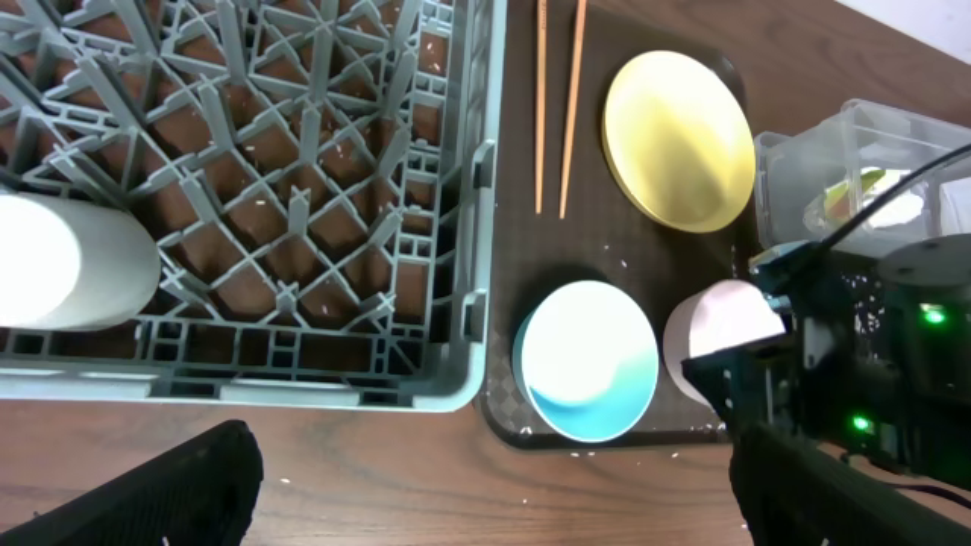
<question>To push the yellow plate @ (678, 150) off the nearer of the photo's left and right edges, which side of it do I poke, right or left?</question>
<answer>left</answer>
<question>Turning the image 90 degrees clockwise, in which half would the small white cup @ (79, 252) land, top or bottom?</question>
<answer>top</answer>
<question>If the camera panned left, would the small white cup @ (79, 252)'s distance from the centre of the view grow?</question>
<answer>no</answer>
